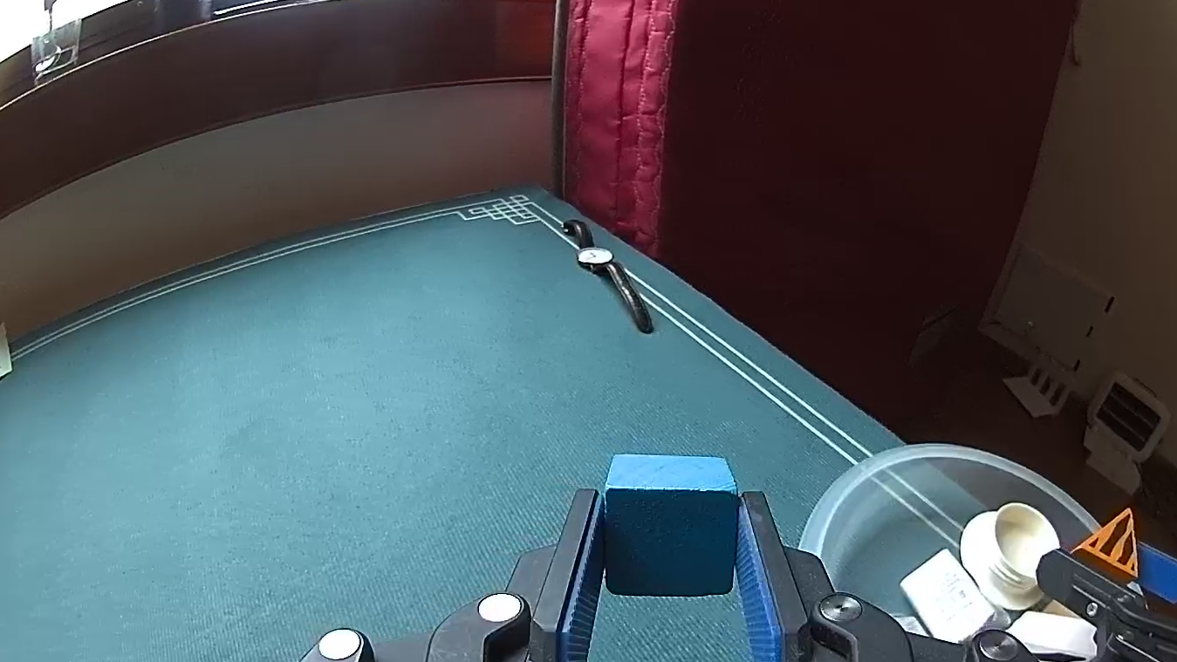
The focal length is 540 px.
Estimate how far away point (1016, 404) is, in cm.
156.9
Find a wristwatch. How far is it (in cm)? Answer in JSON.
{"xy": [608, 270], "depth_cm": 44.5}
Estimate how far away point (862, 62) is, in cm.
51.0
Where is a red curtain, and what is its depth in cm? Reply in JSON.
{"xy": [752, 36], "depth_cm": 40.3}
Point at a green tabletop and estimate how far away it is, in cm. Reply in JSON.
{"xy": [273, 429], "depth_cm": 25.0}
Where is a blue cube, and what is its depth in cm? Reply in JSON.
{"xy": [669, 537], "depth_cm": 10.9}
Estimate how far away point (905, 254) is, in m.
0.839
